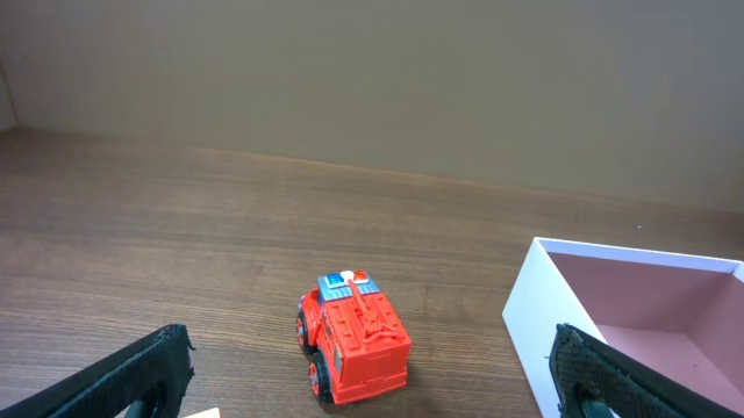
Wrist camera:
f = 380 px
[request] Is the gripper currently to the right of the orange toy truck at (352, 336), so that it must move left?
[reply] yes
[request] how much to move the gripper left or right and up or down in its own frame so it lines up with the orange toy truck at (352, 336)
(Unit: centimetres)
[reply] 1.2 left / 9.7 down
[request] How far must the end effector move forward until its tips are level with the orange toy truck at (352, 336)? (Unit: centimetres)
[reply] 10.1
